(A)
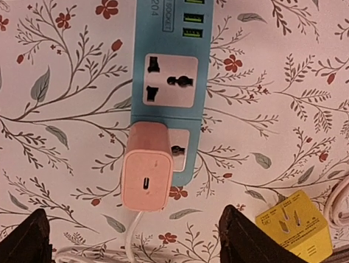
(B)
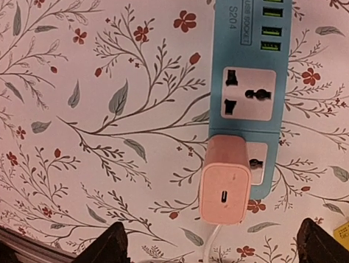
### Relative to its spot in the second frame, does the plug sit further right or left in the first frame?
Left.

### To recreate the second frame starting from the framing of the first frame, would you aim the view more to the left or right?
Left.

